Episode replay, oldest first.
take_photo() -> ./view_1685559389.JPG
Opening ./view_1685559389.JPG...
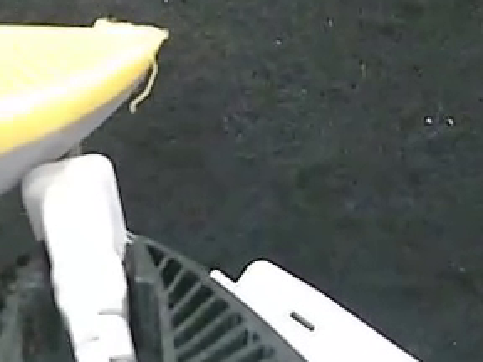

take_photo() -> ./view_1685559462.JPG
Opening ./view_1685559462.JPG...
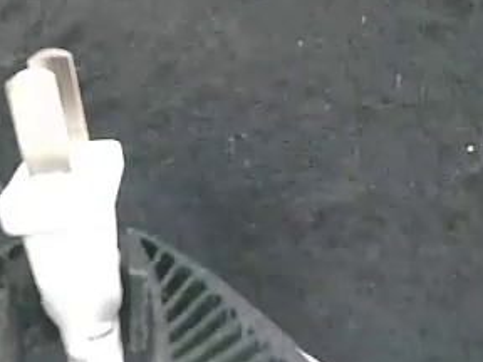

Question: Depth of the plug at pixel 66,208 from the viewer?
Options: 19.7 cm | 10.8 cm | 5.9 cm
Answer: 10.8 cm

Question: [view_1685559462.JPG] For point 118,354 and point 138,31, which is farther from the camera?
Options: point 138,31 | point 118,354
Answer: point 138,31

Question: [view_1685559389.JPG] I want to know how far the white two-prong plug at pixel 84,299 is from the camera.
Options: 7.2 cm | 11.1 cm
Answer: 11.1 cm

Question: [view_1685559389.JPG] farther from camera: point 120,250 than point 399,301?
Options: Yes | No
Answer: No

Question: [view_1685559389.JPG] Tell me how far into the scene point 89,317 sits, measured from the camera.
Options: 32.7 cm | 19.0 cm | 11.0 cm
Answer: 11.0 cm

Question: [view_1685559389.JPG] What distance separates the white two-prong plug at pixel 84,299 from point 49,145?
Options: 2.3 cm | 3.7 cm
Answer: 2.3 cm

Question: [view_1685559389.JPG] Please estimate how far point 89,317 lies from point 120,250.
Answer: 1.3 cm

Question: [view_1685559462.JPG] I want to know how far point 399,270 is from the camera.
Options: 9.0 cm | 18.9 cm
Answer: 18.9 cm

